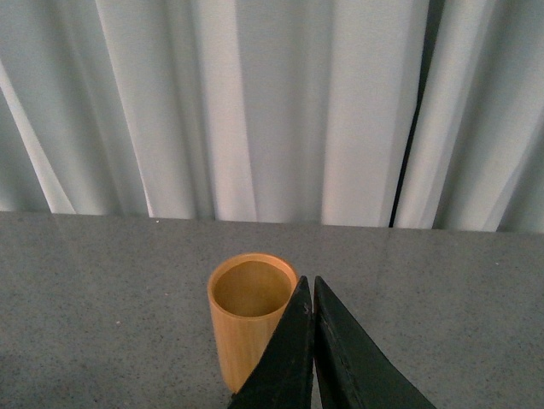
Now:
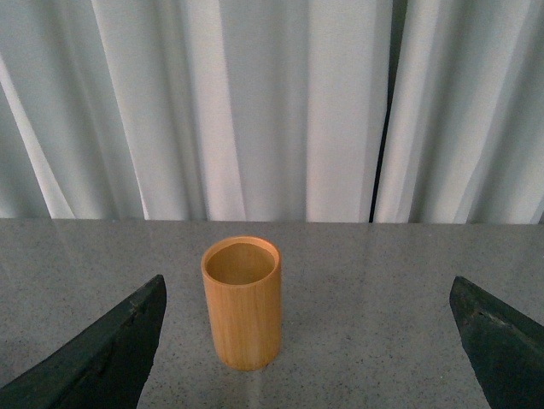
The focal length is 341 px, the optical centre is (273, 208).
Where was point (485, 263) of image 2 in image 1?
[519, 279]
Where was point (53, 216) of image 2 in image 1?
[53, 211]
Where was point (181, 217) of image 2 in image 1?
[187, 215]
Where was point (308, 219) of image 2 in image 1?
[324, 222]
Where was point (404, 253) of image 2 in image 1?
[428, 265]
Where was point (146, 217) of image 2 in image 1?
[150, 215]
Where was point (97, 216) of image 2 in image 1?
[99, 211]
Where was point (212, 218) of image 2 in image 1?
[220, 217]
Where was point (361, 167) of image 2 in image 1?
[385, 169]
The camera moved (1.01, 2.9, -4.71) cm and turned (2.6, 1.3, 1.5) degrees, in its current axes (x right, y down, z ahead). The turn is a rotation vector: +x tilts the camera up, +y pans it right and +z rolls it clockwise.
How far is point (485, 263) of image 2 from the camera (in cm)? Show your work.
Match in image 1: (519, 279)
Lens distortion: small
With the camera's turn undone = (519, 279) rotated by (-2.6, -1.3, -1.5) degrees = (512, 288)
Disparity in x = 512 − 485 = 27 px
Pixels from centre = 512 − 273 = 239 px
Depth = (focal length × move right − pixels from centre × move ahead) ÷ disparity = (341 × 1.01 − 239 × (-4.71)) ÷ 27 = (344.41 − (-1125.69)) ÷ 27 = 1470.1 ÷ 27 = 54.4 cm
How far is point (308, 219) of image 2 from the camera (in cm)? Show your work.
Match in image 1: (324, 222)
Lens distortion: small
With the camera's turn undone = (324, 222) rotated by (-2.6, -1.3, -1.5) degrees = (317, 236)
Disparity in y = 236 − 219 = 17 px
Pixels from centre = 236 − 208 = 28 px
Depth = (focal length × move down − pixels from centre × move ahead) ÷ disparity = (341 × 2.9 − 28 × (-4.71)) ÷ 17 = (988.9 − (-131.88)) ÷ 17 = 1120.78 ÷ 17 = 65.9 cm
